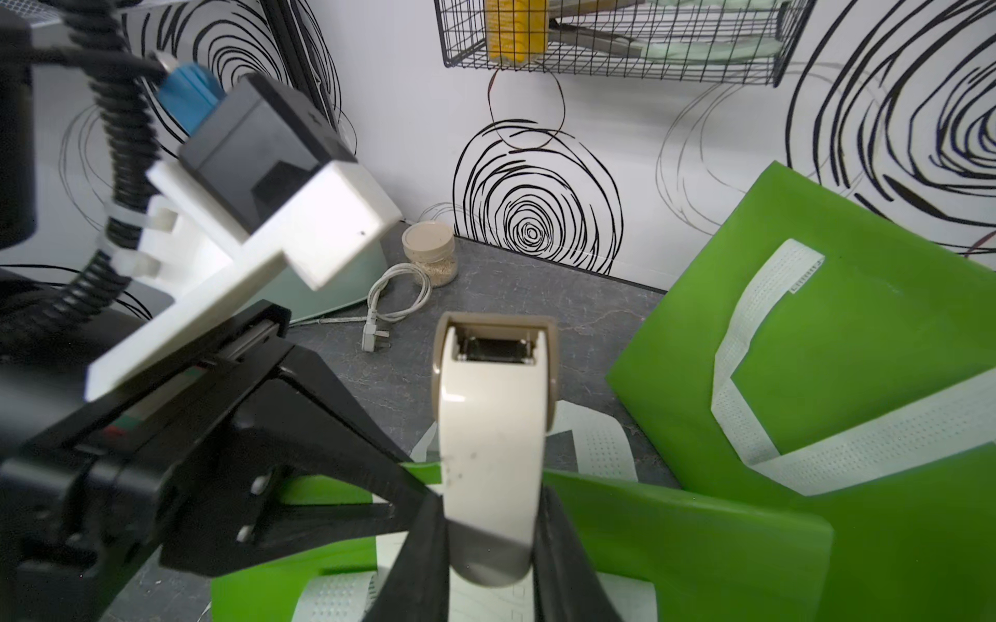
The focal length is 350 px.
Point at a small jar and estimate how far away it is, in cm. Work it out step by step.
Pixel: (427, 240)
Endpoints: (408, 258), (454, 250)
Size in pixels = √((454 - 408)² + (258 - 250)²) = 47 px
Real size ≈ 6.9 cm
Depth = focal length · real size / size in pixels = 350 · 6.9 / 47 = 51.4 cm
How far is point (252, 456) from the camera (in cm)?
10.6
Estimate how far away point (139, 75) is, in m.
0.087
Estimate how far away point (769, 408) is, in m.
0.248
